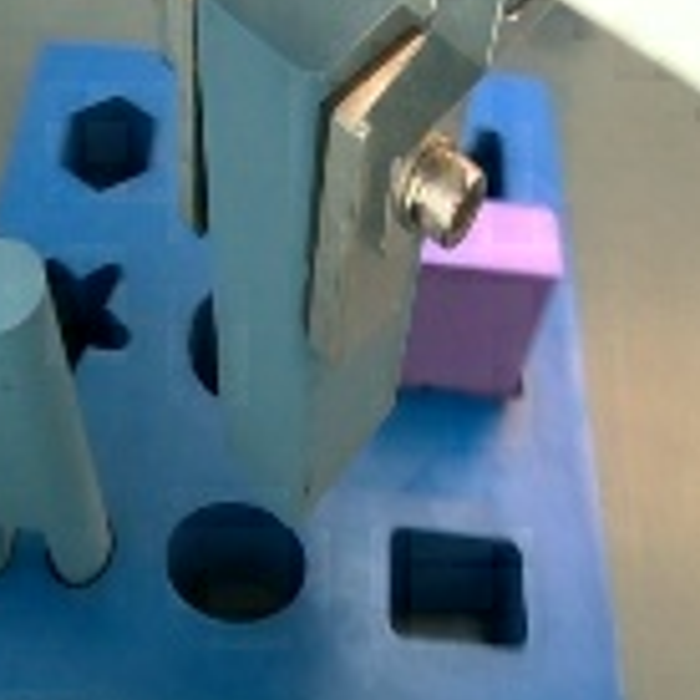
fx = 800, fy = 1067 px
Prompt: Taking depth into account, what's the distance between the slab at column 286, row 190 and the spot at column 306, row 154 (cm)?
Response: That's roughly 0.8 cm.

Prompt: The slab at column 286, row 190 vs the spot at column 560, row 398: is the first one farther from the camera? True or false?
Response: False.

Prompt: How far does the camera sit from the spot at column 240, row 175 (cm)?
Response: 13.8 cm or so.

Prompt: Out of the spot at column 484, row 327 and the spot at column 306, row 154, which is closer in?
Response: It's the spot at column 306, row 154.

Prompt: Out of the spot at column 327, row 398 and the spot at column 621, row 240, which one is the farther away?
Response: the spot at column 621, row 240

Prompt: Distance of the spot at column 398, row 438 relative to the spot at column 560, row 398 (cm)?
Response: I get 6.0 cm.

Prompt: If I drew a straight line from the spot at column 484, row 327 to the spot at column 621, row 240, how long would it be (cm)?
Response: My estimate is 16.0 cm.

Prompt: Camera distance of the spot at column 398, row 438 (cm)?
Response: Estimated at 28.0 cm.

